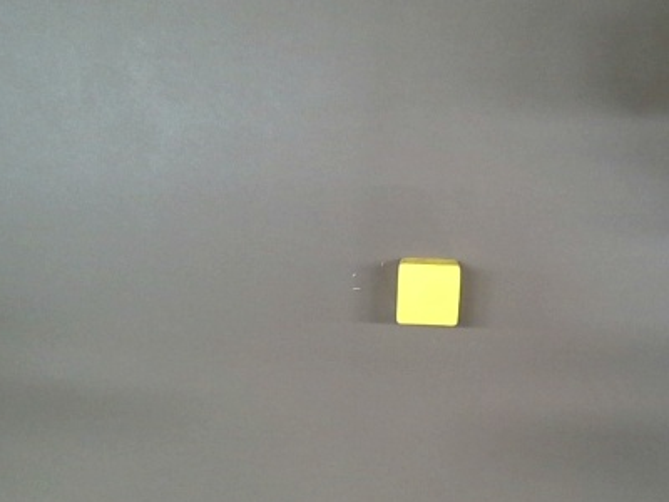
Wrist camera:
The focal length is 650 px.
1. From where this photo was taken, how far away is pixel <206, 445>?
(A) 31.5 cm (B) 61.0 cm
B
2. is the block at pixel <430, 293> further away than 100 cm from cam
(A) Yes (B) No
B
3. Give me the range from the camera to pixel <188, 213>.
(A) 59.1 cm (B) 38.7 cm
A
4. Range to pixel <377, 442>?
(A) 58.7 cm (B) 251.7 cm (C) 121.6 cm
A
5. What's the camera depth reading for pixel <258, 15>?
(A) 11.0 cm (B) 56.7 cm (C) 19.0 cm (D) 32.8 cm
B
6. Work out how far pixel <464, 353> is from the camera's viewpoint.
(A) 24.3 cm (B) 15.9 cm (C) 37.2 cm (D) 56.9 cm
D
7. What depth would a depth sensor at the camera report for pixel <415, 64>?
(A) 32.1 cm (B) 55.3 cm
B
